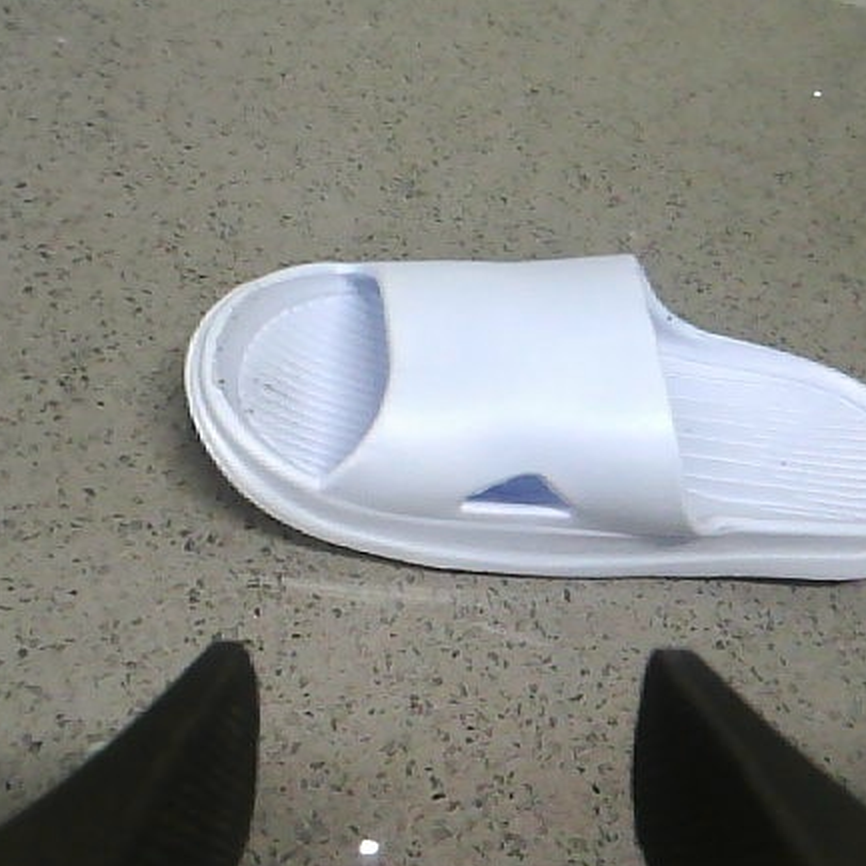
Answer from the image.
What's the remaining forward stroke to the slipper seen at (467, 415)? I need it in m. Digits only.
0.140
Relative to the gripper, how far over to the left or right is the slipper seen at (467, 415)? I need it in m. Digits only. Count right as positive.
0.005
